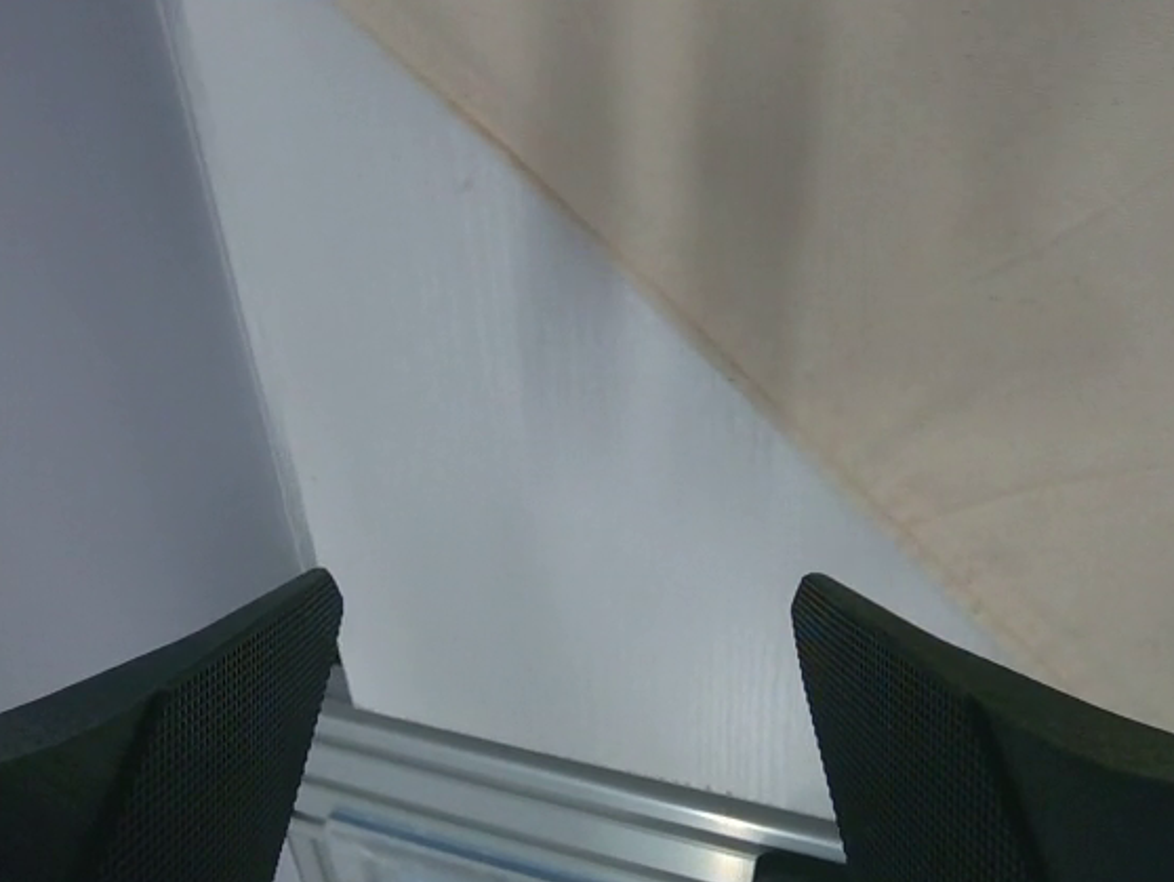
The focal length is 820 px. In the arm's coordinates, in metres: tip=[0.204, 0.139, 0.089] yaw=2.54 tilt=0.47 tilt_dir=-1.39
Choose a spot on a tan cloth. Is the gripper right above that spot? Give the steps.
Tan cloth: at (924, 198)
Spot straight below the gripper: (669, 415)
Error right in the picture: about 0.050 m
Error up in the picture: about 0.058 m
Picture right, in the arm's axes = (cos(yaw), sin(yaw)) = (cos(2.54), sin(2.54)) = (-0.824, 0.566)
Picture up, in the arm's axes = (-sin(yaw), cos(yaw)) = (-0.566, -0.824)
Move = error right * picture right + error up * picture up = 0.050 * (-0.824, 0.566) + 0.058 * (-0.566, -0.824) = (-0.074, -0.019) m
Target = tip + move = (0.204, 0.139) + (-0.074, -0.019) = (0.130, 0.120) m
Distance to move = sqrt((-0.074)^2 + (-0.019)^2) = 0.076 m
Lined up (within 0.02 m)? 0.076 >= 0.02, so no
